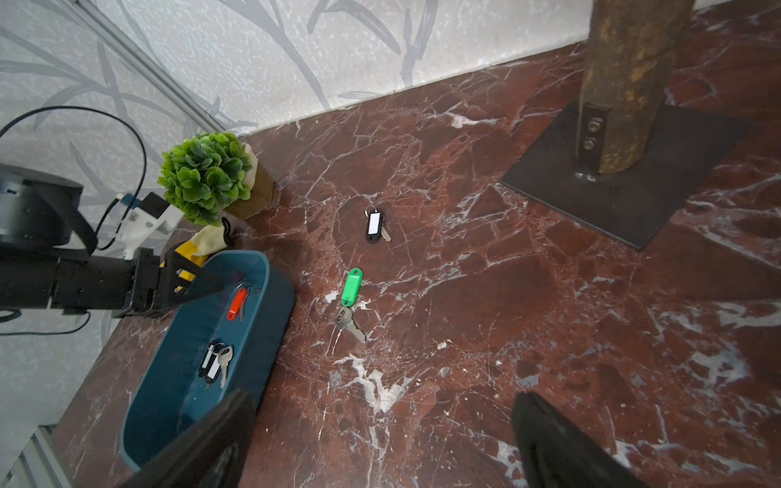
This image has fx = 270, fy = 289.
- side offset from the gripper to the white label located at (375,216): 1.1cm left
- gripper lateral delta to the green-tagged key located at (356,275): 3.5cm left
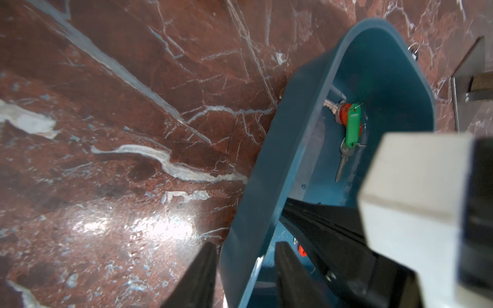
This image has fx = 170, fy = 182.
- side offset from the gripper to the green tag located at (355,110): 12.8cm right
